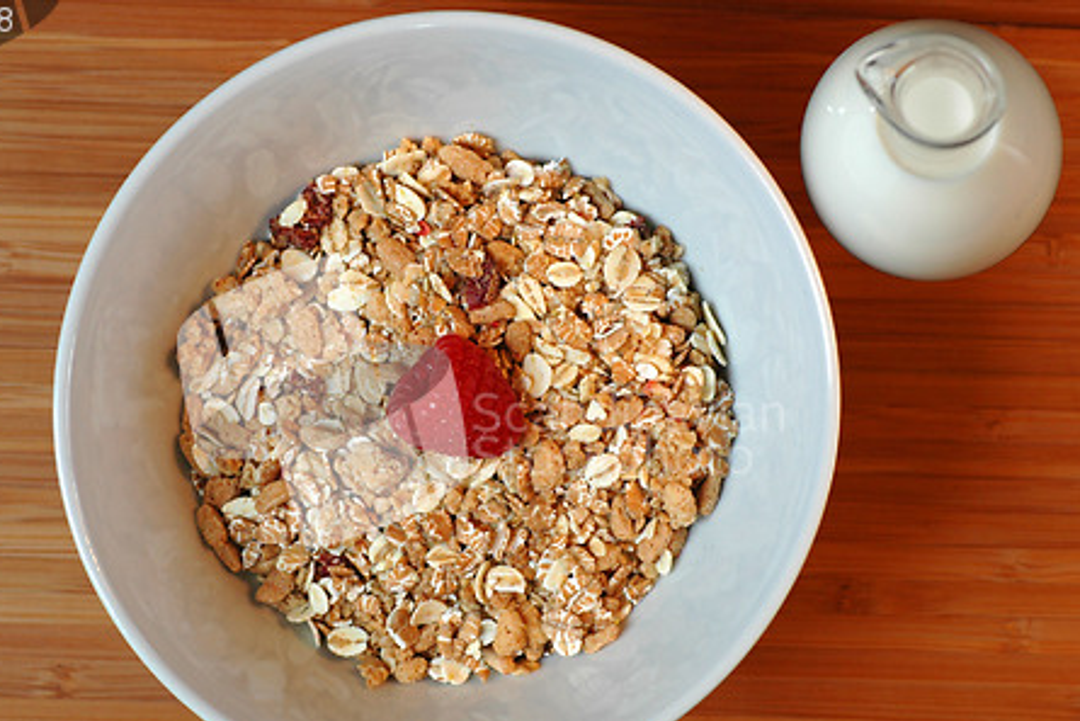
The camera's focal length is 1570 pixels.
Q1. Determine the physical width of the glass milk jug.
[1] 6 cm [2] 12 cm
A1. 1

